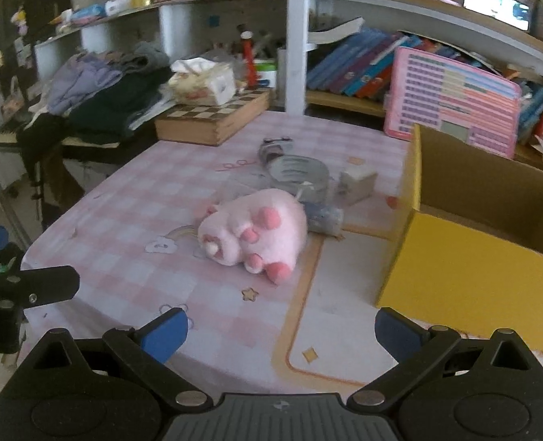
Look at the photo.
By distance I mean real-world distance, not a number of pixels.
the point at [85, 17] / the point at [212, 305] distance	44 inches
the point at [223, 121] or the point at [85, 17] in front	the point at [223, 121]
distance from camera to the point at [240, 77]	28 inches
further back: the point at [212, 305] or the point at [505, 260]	the point at [212, 305]
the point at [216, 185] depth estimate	17 inches
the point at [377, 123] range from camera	28 inches
